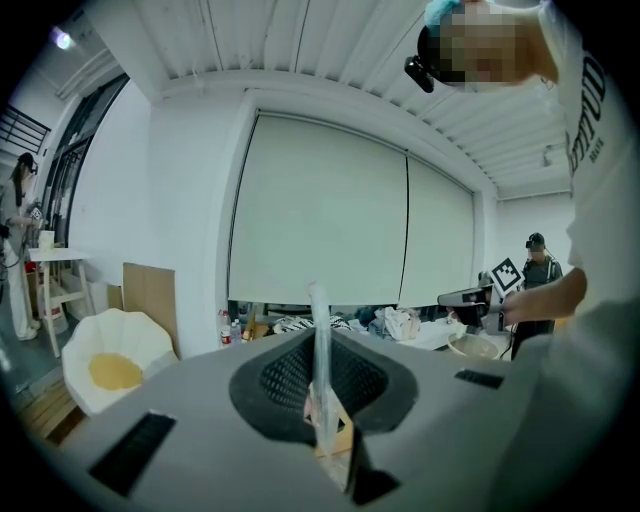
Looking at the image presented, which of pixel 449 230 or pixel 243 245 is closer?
pixel 243 245

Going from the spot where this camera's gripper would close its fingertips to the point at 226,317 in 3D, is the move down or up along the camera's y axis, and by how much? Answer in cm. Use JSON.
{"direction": "down", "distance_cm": 44.4}

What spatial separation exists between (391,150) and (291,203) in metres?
1.389

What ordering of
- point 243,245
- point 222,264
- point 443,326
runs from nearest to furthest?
point 222,264, point 243,245, point 443,326

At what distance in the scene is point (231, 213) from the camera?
3.699 ft

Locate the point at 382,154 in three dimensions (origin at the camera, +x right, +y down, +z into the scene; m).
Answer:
(0.722, -1.161, 1.458)

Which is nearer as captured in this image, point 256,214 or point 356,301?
point 256,214

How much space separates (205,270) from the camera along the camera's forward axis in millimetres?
942

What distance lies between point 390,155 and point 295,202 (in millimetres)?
1285

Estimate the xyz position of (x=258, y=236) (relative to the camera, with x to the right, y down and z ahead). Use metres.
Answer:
(-0.514, -0.165, 1.219)

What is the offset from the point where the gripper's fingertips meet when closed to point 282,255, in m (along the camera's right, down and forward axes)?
(-0.324, -0.057, 1.161)

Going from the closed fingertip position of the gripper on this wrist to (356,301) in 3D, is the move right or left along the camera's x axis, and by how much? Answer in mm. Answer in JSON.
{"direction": "right", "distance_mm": 366}

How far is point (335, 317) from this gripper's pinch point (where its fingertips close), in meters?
1.113

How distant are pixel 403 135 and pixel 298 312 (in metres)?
2.531

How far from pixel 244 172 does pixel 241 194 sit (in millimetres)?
211

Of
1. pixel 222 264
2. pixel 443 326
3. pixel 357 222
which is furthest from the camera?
pixel 443 326

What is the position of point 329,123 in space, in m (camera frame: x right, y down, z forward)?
(0.108, -1.394, 1.281)

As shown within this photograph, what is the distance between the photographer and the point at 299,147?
1.251 metres

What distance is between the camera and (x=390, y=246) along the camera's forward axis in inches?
59.82

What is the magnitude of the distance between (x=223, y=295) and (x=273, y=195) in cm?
95.0

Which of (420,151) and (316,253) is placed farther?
(420,151)

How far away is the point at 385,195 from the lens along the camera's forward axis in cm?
147.9

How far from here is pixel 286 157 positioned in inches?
48.51

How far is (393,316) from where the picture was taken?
4.861 ft

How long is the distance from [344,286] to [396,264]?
0.655 m

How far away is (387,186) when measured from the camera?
4.866ft

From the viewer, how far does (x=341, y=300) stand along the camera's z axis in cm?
141.4
